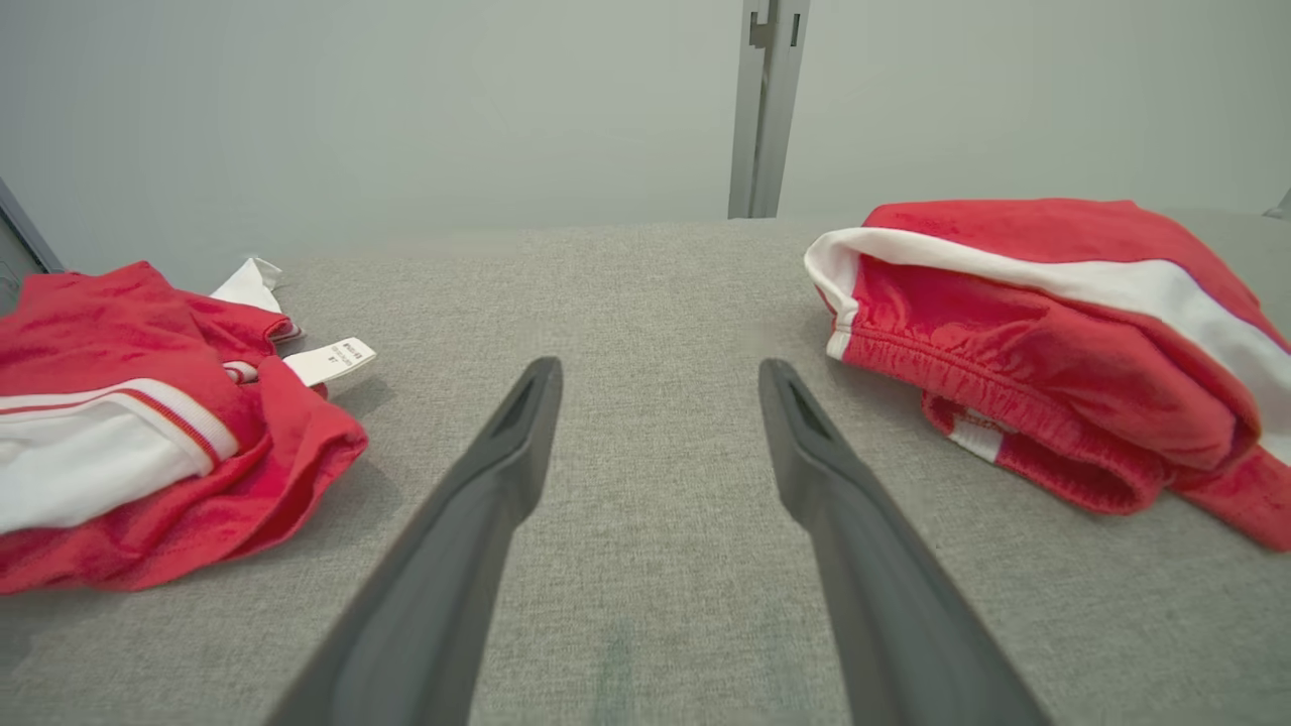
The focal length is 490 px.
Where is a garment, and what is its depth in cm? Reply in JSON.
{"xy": [1049, 333], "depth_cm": 17.0}
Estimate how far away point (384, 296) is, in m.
0.321
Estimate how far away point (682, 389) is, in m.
0.240
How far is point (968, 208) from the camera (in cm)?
22.0
